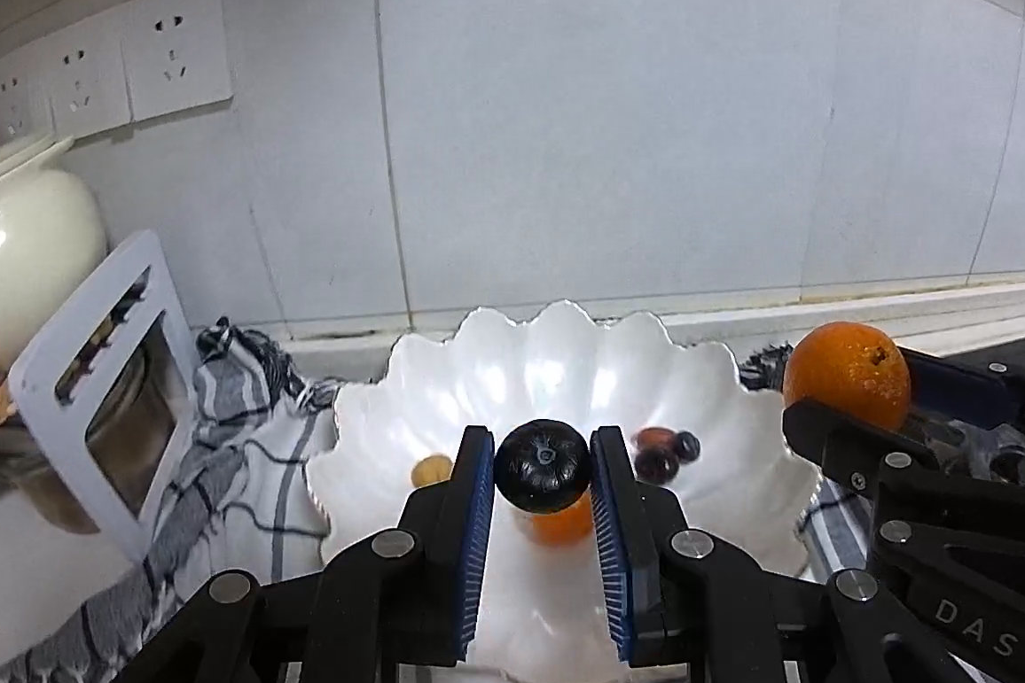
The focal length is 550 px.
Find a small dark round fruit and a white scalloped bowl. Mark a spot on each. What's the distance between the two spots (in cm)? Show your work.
Small dark round fruit: at (544, 458), depth ≈ 11.5 cm
White scalloped bowl: at (500, 374), depth ≈ 39.0 cm
Gap across the image ≈ 3.5 cm
Depth gap = 39.0 − 11.5 = 27.5 cm
Straight-line distance = √(gap across the image² + depth gap²) = √(3.5² + 27.5²) = 27.7 cm
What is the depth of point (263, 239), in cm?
36.6
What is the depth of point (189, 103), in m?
0.30
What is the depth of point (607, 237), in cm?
40.4
